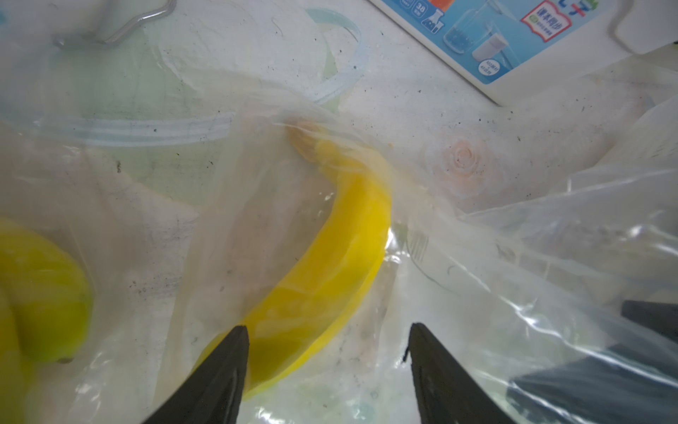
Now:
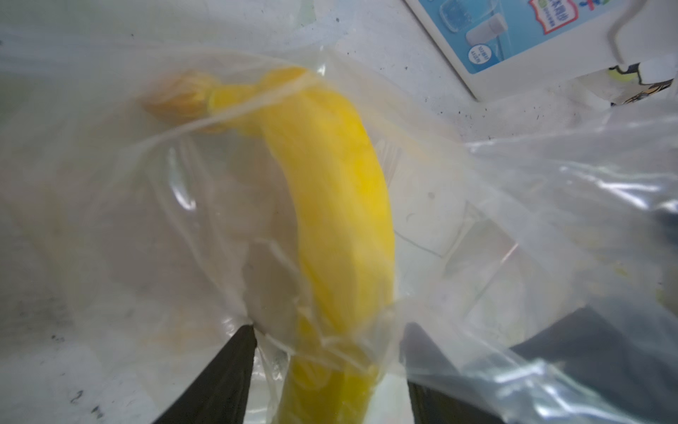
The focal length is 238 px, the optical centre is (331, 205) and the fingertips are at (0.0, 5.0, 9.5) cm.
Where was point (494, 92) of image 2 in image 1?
[515, 96]
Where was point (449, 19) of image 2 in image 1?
[454, 45]
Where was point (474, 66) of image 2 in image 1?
[487, 78]
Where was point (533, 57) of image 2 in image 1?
[541, 62]
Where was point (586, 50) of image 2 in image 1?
[590, 48]
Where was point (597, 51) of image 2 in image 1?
[603, 47]
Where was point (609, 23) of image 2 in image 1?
[605, 23]
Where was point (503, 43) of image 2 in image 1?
[508, 55]
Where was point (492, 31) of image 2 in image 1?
[494, 47]
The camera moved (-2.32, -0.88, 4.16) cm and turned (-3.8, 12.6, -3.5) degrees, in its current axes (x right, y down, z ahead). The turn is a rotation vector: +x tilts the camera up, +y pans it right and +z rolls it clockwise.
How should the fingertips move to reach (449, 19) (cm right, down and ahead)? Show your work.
Same point in image 1: (454, 45)
Lens distortion: small
Corrected for the turn = (454, 45) rotated by (3.8, -12.6, 3.5) degrees = (407, 43)
Shift in x = 407 - 449 = -42 px
Pixels from centre = 407 - 331 = 76 px
Depth = (focal length × move right - pixels from centre × move ahead) / shift = (238 × (-2.32) - 76 × 4.16) / (-42) = (-552.16 - 316.16) / (-42) = -868.32 / (-42) = 20.7 cm
Right of the camera ≈ 10.3 cm
Down from the camera ≈ -15.1 cm
From the fingertips = (right, down, depth) - fingertips = (10.3, -15.1, 20.7) - (0.0, 5.0, 9.5) = (10.3, -20.1, 11.2) cm
Between the fingers? no
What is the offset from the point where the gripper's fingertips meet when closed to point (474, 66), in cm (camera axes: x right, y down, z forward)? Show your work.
Same point in image 1: (487, 78)
Lens distortion: small
Corrected for the turn = (487, 78) rotated by (3.8, -12.6, 3.5) degrees = (432, 80)
Shift in x = 432 - 474 = -42 px
Pixels from centre = 432 - 331 = 101 px
Depth = (focal length × move right - pixels from centre × move ahead) / shift = (238 × (-2.32) - 101 × 4.16) / (-42) = (-552.16 - 420.16) / (-42) = -972.32 / (-42) = 23.2 cm
Right of the camera ≈ 14.0 cm
Down from the camera ≈ -12.7 cm
From the fingertips = (right, down, depth) - fingertips = (14.0, -12.7, 23.2) - (0.0, 5.0, 9.5) = (14.0, -17.7, 13.7) cm
Between the fingers? no
